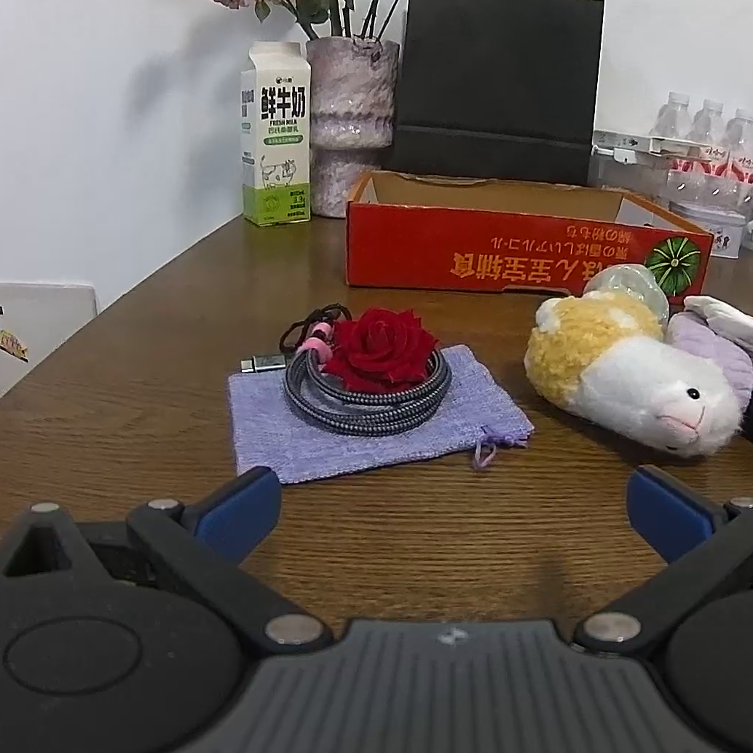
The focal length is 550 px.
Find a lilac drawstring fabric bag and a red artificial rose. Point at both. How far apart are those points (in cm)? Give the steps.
Lilac drawstring fabric bag: pixel (360, 455), depth ≈ 23.7 cm
Red artificial rose: pixel (381, 347), depth ≈ 27.6 cm
Offset in the image plane ≈ 4.8 cm
Depth offset = 27.6 - 23.7 = 3.9 cm
Straight-line distance = sqrt(offset in the image plane^2 + depth offset^2) = sqrt(4.8^2 + 3.9^2) = 6.2 cm
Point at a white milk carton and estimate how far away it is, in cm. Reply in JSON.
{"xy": [276, 165], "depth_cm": 61.4}
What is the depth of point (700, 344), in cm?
28.4
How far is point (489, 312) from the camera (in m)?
0.418
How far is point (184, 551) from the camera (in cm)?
7.4
